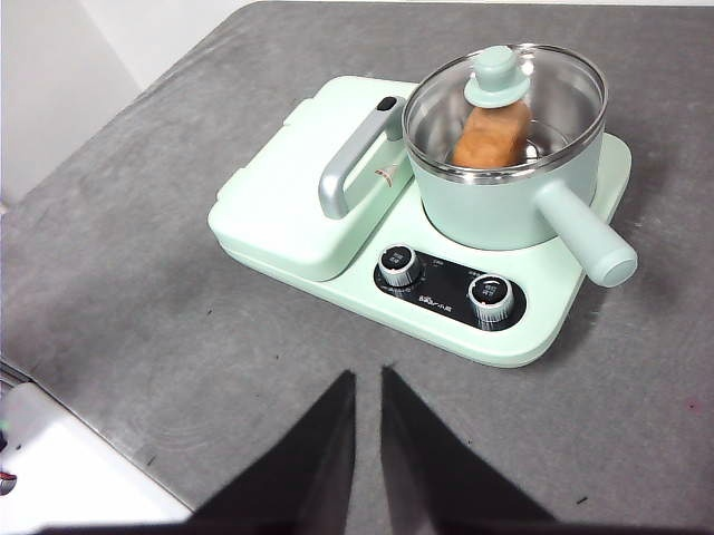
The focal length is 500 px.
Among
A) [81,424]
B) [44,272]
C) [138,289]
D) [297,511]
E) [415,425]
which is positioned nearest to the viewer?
[297,511]

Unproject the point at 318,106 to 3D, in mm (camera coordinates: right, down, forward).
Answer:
(-53, -180, 568)

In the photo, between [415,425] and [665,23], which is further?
[665,23]

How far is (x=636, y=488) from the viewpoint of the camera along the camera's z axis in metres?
0.34

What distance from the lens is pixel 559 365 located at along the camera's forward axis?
1.337ft

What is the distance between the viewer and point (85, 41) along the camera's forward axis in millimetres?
1412

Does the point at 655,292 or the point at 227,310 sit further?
the point at 227,310

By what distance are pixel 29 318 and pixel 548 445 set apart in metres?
0.61

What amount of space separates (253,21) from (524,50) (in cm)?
71.3

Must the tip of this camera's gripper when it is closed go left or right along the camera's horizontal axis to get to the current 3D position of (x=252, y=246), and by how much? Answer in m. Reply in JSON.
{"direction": "left", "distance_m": 0.108}

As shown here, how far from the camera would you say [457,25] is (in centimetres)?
75.4

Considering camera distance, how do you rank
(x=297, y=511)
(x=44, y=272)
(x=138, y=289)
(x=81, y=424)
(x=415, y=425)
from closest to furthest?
(x=297, y=511)
(x=415, y=425)
(x=81, y=424)
(x=138, y=289)
(x=44, y=272)

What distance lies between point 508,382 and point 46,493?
1.419ft

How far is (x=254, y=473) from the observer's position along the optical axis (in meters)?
0.08

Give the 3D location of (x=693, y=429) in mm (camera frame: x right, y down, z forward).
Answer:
(229, 115, 354)

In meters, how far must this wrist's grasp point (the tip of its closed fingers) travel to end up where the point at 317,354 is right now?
0.36

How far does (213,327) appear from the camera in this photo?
21.05 inches

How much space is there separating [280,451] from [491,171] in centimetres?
30.8

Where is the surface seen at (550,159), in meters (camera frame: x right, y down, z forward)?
(0.128, -0.074, 0.351)

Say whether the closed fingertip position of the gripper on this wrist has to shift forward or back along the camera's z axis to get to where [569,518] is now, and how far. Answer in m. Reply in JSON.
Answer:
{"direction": "forward", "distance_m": 0.219}

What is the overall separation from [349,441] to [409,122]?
0.35 metres

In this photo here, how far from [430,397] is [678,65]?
18.84 inches

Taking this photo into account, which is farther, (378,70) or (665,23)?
(378,70)

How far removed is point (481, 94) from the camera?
1.221ft

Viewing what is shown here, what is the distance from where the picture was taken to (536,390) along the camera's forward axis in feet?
1.31

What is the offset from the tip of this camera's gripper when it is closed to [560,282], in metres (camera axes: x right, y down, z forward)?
(0.149, -0.017, 0.266)

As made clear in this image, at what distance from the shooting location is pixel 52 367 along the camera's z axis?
56.3 cm
